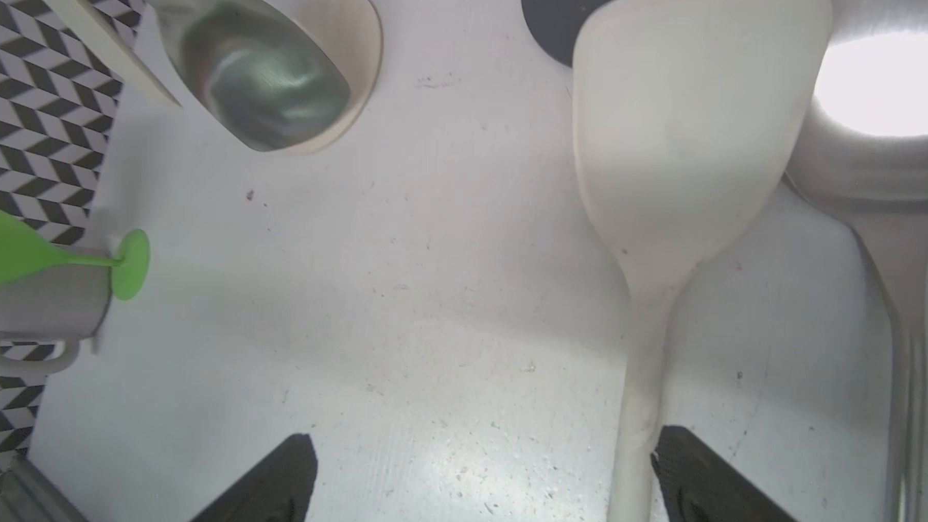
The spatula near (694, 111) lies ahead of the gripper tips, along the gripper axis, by 4.2 in.
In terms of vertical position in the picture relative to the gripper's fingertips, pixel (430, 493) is further down.
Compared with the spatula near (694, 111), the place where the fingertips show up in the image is lower.
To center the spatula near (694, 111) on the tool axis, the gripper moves 4.1 in to the right and 2.7 in up.
